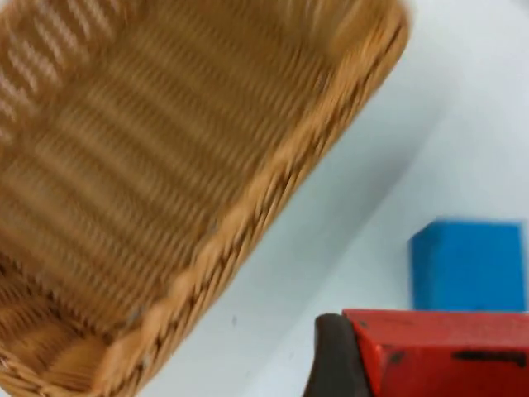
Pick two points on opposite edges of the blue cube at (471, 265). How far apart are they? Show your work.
Real size ≈ 6.3 cm
Edge pixels: (410, 264), (523, 266)
Apparent size = √((523 − 410)² + (266 − 264)²) = 113 px
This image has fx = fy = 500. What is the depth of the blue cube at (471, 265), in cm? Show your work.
Depth = focal length × real size ÷ apparent size = 500 × 6.3 ÷ 113 = 27.9 cm
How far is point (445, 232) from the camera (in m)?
0.276
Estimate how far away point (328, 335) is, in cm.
10.4
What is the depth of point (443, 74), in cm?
35.4
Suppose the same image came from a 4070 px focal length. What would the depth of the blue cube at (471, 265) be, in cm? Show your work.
Depth = focal length × real size ÷ apparent size = 4070 × 6.3 ÷ 113 = 226.9 cm
